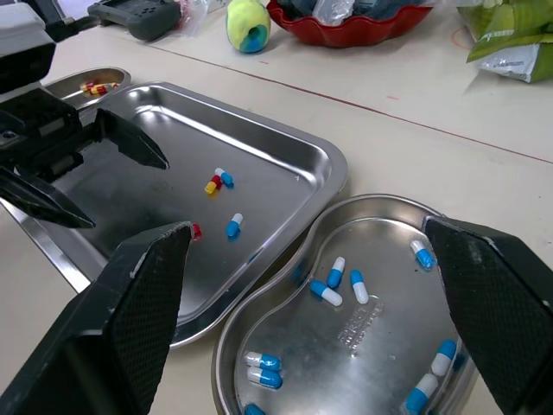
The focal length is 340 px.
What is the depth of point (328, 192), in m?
0.24
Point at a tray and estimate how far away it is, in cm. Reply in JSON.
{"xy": [354, 358], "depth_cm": 18.5}
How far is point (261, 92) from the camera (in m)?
0.39
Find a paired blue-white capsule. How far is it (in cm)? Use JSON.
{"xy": [446, 352], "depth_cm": 17.6}
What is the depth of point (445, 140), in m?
0.29
